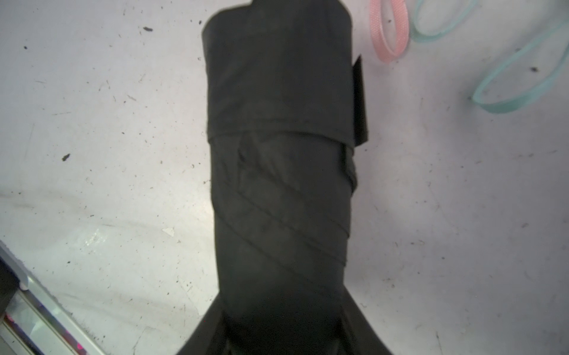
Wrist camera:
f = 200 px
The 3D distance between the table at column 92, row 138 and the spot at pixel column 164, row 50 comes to 8.1 cm.
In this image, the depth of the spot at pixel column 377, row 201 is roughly 11.9 cm.
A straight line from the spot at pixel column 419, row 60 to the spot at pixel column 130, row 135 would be 19.3 cm long.
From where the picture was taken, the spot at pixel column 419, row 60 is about 11.6 cm away.
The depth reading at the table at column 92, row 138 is 14.6 cm.
